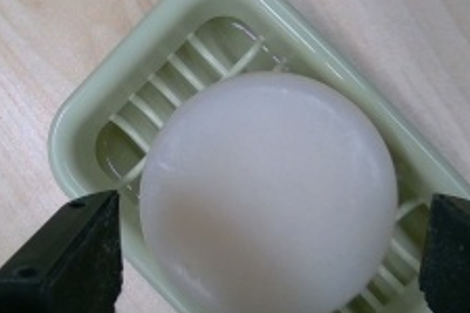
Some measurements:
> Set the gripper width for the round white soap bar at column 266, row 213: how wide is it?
About 2.5 in.
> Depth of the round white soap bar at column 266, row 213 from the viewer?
About 4.4 in.
